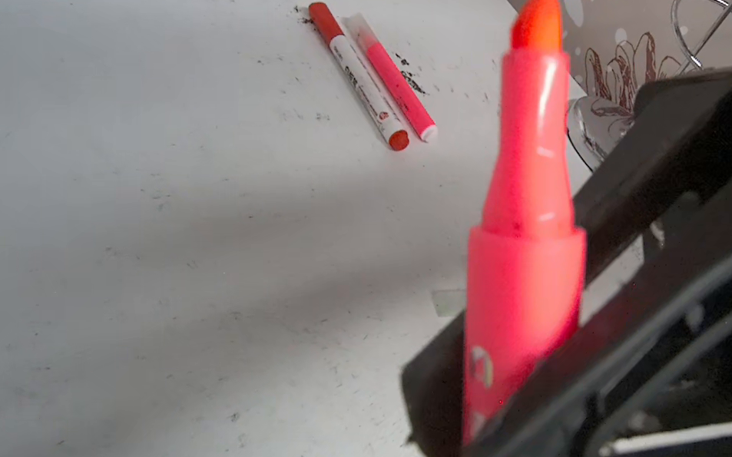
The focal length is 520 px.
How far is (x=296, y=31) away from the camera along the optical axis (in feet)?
1.51

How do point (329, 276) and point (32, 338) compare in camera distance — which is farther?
point (329, 276)

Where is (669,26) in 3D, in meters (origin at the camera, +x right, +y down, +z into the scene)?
(0.371, -0.235, 0.586)

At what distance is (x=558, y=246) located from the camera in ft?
0.19

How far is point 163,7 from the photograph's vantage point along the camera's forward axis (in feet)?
1.36

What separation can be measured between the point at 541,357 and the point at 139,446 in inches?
8.54

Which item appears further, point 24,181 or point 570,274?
point 24,181

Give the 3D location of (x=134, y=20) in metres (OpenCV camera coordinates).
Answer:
(-0.137, -0.121, 0.395)

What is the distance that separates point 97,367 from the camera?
9.83 inches

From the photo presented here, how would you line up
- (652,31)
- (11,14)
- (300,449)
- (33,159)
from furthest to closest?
(652,31), (11,14), (33,159), (300,449)

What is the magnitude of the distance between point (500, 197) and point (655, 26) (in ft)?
2.24

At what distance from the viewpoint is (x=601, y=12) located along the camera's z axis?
2.160ft

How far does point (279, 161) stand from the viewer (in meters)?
0.36

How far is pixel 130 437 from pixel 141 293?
0.07 m

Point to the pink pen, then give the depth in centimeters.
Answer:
(521,309), 5.8 centimeters

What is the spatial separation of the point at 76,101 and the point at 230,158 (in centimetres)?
7.7

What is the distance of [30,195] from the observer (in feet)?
0.96

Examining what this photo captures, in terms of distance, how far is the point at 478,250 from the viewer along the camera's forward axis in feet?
0.20
